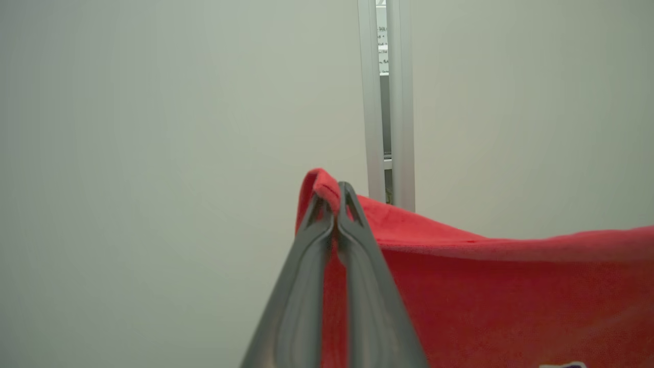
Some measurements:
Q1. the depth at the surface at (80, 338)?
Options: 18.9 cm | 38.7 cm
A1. 38.7 cm

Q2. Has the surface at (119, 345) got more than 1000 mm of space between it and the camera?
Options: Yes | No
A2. No

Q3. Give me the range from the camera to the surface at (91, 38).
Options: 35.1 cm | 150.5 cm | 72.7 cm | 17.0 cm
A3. 35.1 cm

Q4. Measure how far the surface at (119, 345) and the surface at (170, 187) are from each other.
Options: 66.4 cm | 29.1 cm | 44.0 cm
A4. 29.1 cm

